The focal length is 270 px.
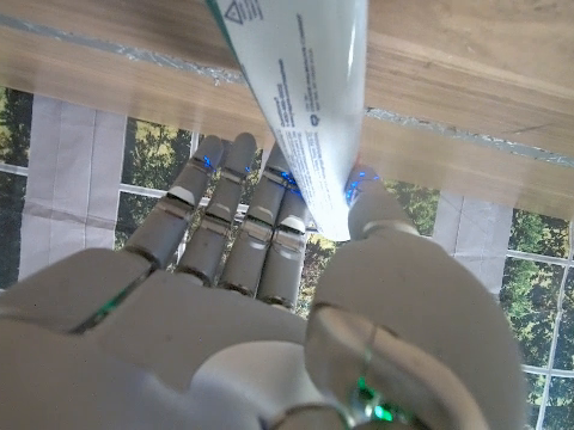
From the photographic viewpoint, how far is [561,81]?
0.444 ft

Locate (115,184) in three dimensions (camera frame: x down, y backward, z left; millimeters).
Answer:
(-48, -432, 292)

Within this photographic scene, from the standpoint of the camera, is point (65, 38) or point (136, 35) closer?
point (136, 35)

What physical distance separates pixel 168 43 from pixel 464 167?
0.318 metres

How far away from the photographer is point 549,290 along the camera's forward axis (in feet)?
1.840

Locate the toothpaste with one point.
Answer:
(298,108)

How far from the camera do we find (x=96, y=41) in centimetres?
17.9

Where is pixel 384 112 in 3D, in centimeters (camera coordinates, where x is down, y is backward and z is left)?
(-6.9, -20.8, -7.1)

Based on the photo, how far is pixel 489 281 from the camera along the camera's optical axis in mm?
541

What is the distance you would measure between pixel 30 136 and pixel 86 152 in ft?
0.306

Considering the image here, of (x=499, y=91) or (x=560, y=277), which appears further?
(x=560, y=277)

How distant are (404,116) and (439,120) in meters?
0.023

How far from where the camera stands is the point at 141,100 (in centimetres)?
31.0

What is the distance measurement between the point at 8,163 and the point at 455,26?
60.8cm

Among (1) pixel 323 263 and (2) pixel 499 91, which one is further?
(1) pixel 323 263

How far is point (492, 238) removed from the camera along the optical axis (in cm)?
53.8

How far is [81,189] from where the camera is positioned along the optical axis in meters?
0.425

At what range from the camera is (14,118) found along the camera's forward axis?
0.408 metres
